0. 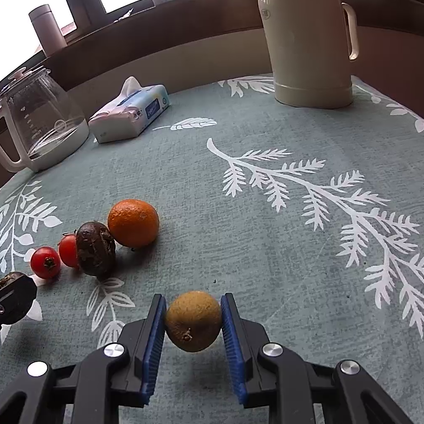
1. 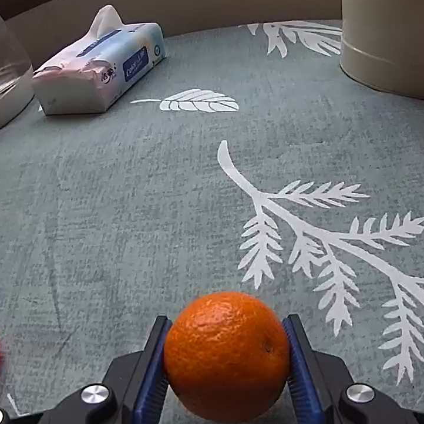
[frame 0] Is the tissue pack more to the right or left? left
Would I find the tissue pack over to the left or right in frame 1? left
